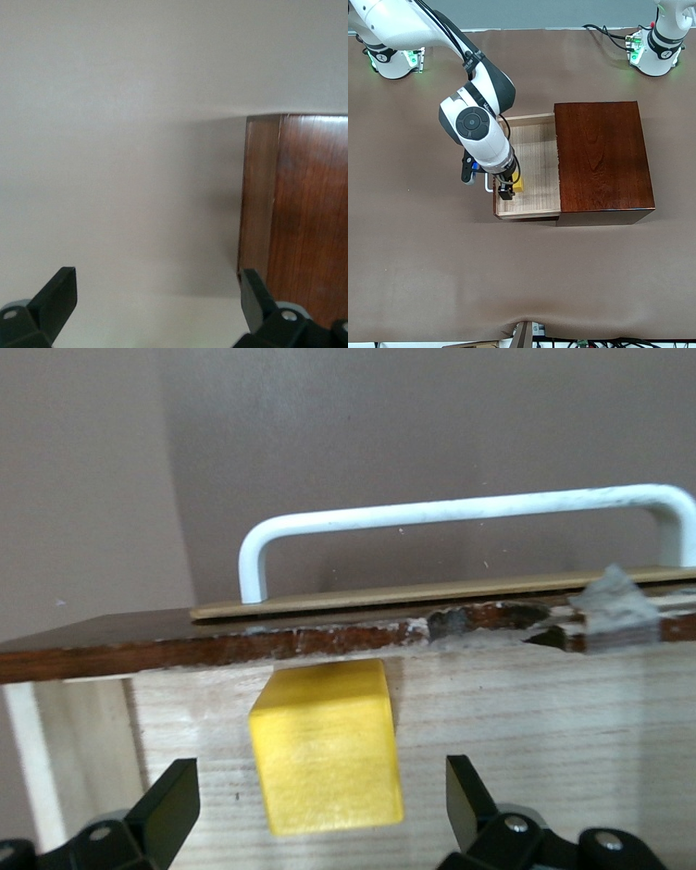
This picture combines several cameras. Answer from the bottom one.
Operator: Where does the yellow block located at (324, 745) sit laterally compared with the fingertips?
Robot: 2 millimetres to the right
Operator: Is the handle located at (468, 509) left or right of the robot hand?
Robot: Right
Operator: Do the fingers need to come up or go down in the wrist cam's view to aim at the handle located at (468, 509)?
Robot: Up
